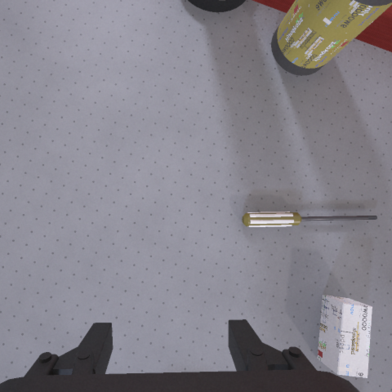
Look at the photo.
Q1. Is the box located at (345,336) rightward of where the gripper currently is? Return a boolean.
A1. True

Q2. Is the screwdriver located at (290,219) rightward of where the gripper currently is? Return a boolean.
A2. True

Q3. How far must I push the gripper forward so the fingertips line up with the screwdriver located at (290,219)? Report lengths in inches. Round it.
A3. 6 in.

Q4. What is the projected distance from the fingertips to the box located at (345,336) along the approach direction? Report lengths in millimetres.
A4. 108 mm.

